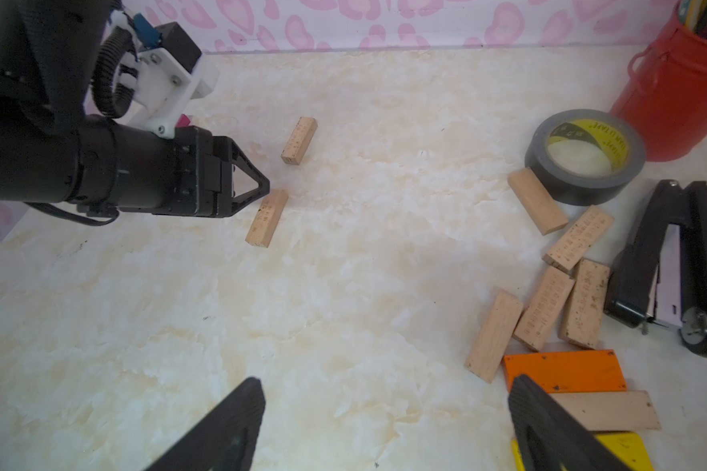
1. The plain wood block seen at (x=548, y=217) is the destination. Which way should the black stapler be pushed: left or right?
left
2. Answer left or right: which side of the yellow block seen at (x=623, y=443) is the hand on in the photo?
left
3. Against the plain wood block seen at (x=548, y=217) as a reference, what is the depth of the yellow block seen at (x=623, y=443) relative to the camera? Answer farther or closer.
closer
